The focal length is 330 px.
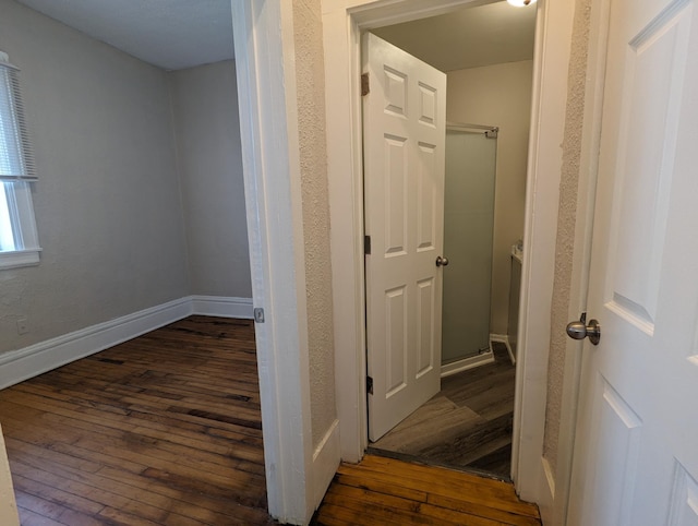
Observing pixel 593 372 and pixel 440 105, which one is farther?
pixel 440 105

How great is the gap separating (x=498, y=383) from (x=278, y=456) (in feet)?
5.57

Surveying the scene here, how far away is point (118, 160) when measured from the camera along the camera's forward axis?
3.02 metres

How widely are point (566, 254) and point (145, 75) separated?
3.94m

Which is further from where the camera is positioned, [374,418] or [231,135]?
[231,135]

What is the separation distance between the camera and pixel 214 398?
214cm

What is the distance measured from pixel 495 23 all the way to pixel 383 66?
130cm

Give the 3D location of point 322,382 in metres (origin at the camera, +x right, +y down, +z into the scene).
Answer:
(-0.11, 0.50, 1.37)

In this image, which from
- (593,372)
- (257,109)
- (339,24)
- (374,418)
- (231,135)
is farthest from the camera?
(231,135)

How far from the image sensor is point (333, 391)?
1.49 m

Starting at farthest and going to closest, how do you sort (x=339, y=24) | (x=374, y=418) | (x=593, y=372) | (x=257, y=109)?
1. (x=374, y=418)
2. (x=339, y=24)
3. (x=257, y=109)
4. (x=593, y=372)

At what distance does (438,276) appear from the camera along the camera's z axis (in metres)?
2.02

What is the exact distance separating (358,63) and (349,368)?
1.32m

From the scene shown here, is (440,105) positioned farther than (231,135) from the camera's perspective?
No

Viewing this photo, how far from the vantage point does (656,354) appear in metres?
0.59

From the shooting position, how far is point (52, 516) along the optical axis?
1.32m

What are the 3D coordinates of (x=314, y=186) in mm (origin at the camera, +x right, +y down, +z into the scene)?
(-134, -299, 1270)

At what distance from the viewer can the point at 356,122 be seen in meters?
1.37

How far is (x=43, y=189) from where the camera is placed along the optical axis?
2484 mm

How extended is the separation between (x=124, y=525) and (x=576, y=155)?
2133 mm

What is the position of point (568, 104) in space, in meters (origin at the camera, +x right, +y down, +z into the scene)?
(0.73, -0.52, 1.08)

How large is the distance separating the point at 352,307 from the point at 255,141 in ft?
2.56

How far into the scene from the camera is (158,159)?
11.2 feet
